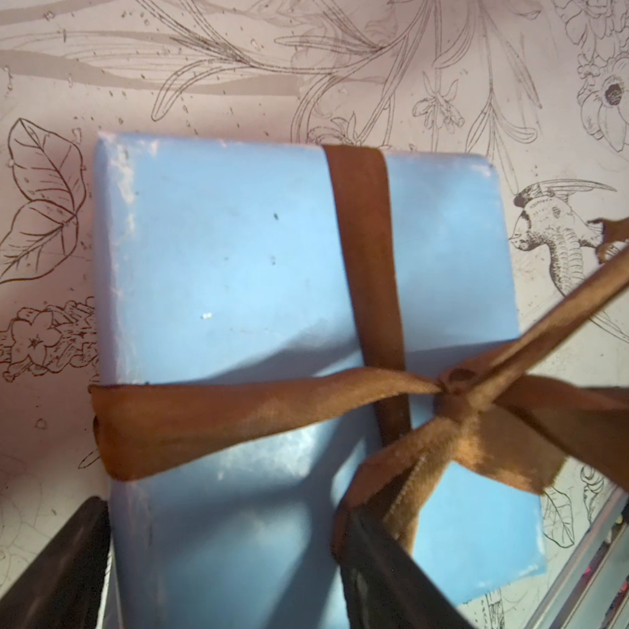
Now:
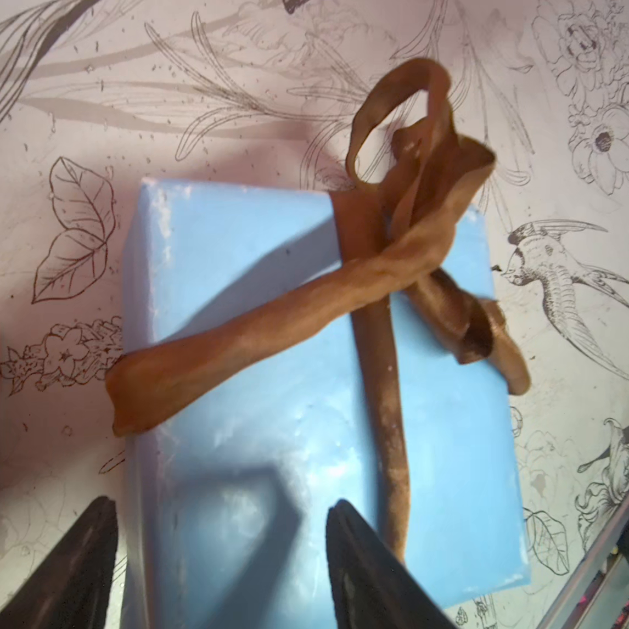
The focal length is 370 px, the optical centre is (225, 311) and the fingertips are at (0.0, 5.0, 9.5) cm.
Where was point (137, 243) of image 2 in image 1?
[98, 213]
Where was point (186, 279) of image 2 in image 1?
[156, 252]
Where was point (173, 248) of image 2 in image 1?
[138, 216]
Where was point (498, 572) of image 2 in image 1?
[513, 565]
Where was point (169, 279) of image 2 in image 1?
[134, 253]
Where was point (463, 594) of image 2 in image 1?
[475, 590]
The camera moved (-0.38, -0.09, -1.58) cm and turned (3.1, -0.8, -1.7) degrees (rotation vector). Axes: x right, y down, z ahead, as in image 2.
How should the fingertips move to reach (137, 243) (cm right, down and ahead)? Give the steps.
Match in image 1: (98, 213)
Lens distortion: small
Without the rotation = (98, 213) rotated by (-3.1, 0.8, 1.7) degrees = (108, 231)
Disparity in x = 108 - 137 = -29 px
Pixels from centre = 108 - 225 = -117 px
Depth = (focal length * move right - pixels from centre * move ahead) / disparity = (370 * (-0.38) - (-117) * (-1.58)) / (-29) = (-140.6 - 184.86) / (-29) = -325.46 / (-29) = 11.2 cm
Right of the camera ~ -2.7 cm
Down from the camera ~ -1.9 cm
Offset = (right, down, depth) - fingertips = (-2.7, -1.9, 11.2) - (0.0, 5.0, 9.5) = (-2.7, -6.9, 1.7) cm
Between the fingers? no
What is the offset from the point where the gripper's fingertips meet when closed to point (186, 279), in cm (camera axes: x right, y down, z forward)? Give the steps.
Match in image 1: (156, 252)
Lens distortion: small
Without the rotation = (156, 252) rotated by (-3.1, 0.8, 1.7) degrees = (163, 271)
Disparity in x = 163 - 186 = -23 px
Pixels from centre = 163 - 225 = -62 px
Depth = (focal length * move right - pixels from centre * move ahead) / disparity = (370 * (-0.38) - (-62) * (-1.58)) / (-23) = (-140.6 - 97.96) / (-23) = -238.56 / (-23) = 10.4 cm
Right of the camera = (x - centre x) * depth / focal length = (186 - 225) * 10.4 / 370 = -1.1 cm
Down from the camera = (y - centre y) * depth / focal length = (279 - 311) * 10.4 / 370 = -0.9 cm
Offset = (right, down, depth) - fingertips = (-1.1, -0.9, 10.4) - (0.0, 5.0, 9.5) = (-1.1, -5.9, 0.9) cm
Between the fingers? no
